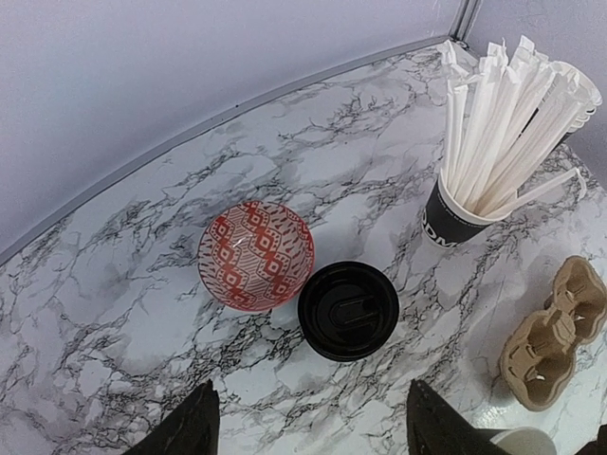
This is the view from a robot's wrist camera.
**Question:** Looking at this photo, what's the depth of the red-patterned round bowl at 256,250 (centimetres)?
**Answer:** 36.1

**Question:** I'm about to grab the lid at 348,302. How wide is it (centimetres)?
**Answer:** 9.0

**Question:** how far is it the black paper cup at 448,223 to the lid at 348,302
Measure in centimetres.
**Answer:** 13.2

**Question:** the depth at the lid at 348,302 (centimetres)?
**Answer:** 29.9

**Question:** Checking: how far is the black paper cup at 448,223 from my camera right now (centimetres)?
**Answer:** 31.1

